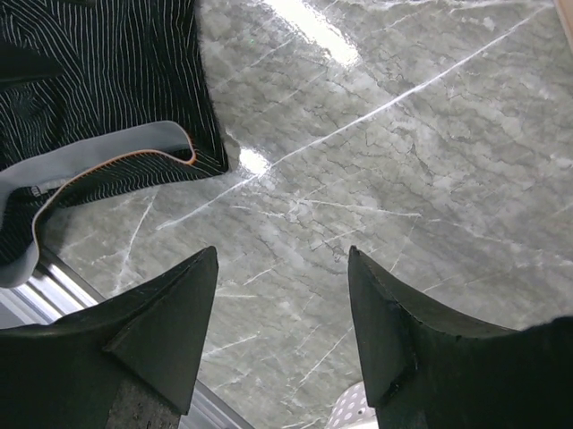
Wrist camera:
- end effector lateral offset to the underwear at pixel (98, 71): 6 in left
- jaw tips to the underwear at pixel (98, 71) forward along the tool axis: 8 in
